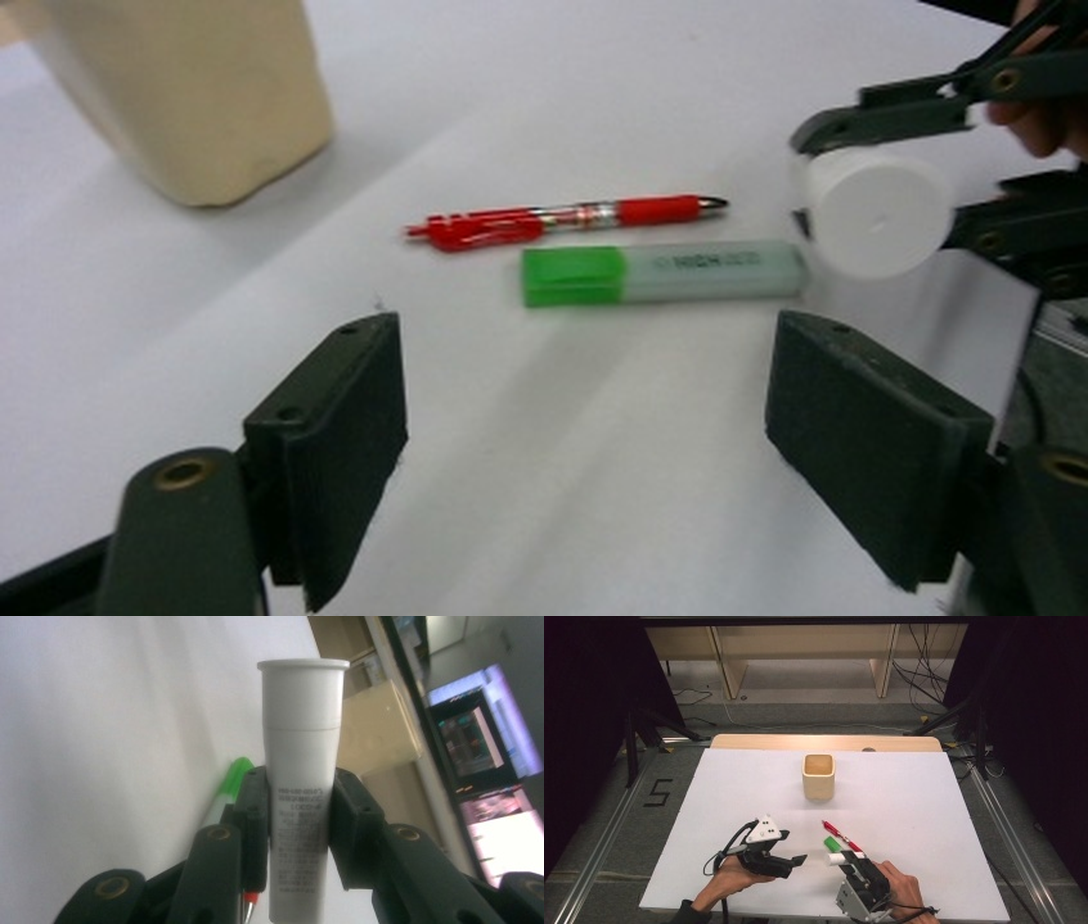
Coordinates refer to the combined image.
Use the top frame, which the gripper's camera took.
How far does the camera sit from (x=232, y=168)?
23.2cm

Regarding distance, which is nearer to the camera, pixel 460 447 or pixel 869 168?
pixel 869 168

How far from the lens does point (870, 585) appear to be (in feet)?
0.57

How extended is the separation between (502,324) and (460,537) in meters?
0.08

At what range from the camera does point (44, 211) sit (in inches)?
9.54

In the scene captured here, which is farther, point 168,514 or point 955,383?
point 955,383

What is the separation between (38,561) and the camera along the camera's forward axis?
0.17 metres

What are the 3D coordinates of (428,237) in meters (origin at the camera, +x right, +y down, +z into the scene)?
(-0.051, -0.031, 0.241)

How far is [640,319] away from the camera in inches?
9.01

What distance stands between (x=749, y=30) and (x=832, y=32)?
0.06m

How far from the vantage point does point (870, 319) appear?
0.24 metres

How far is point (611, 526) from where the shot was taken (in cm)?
18.0

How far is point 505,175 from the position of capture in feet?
0.90

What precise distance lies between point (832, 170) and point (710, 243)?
0.10 m

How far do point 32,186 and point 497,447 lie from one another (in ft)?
0.81

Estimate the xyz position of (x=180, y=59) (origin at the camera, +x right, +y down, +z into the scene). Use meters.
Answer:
(-0.125, -0.086, 0.190)

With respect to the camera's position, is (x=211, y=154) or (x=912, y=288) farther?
(x=912, y=288)
